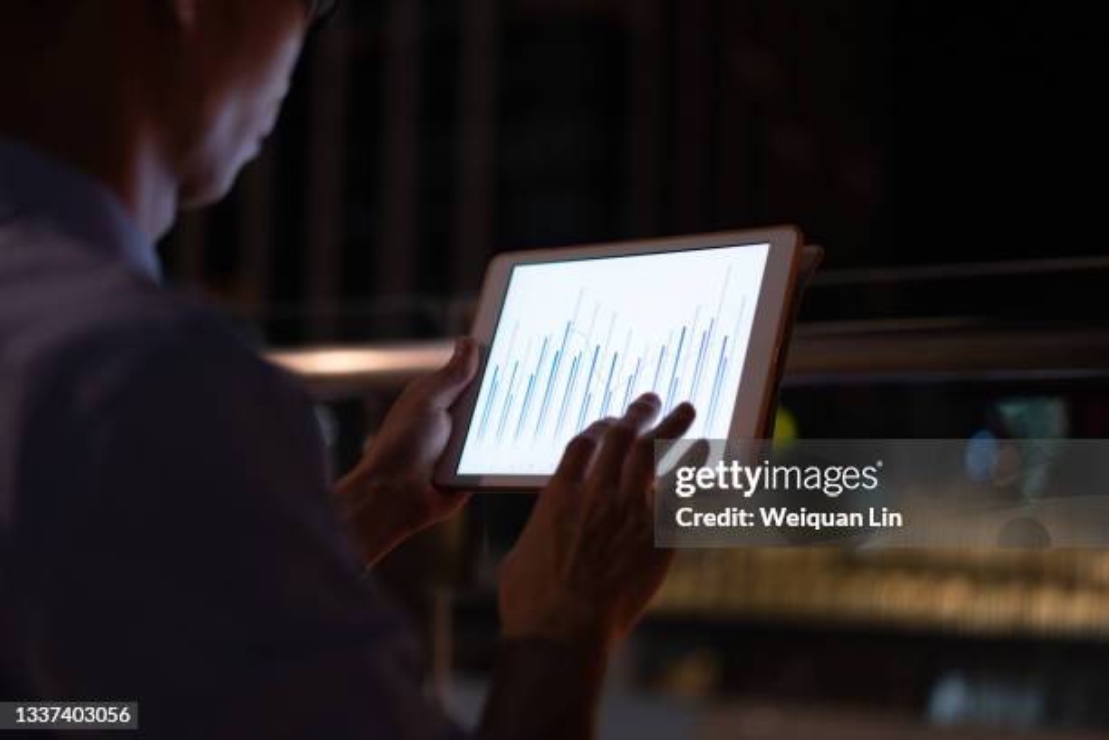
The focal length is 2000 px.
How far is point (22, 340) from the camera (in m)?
0.936
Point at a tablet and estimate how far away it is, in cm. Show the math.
Position in the image: (620, 347)
Opposite edges: (453, 412), (794, 274)
Apparent size = sqrt((794 - 453)**2 + (412 - 274)**2) = 368 px
Physical size ~ 25.3 cm
Distance from the camera = focal length * physical size / apparent size = 2000 * 25.3 / 368 = 137.5 cm
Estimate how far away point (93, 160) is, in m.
1.035
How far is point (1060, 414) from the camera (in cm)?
151.5
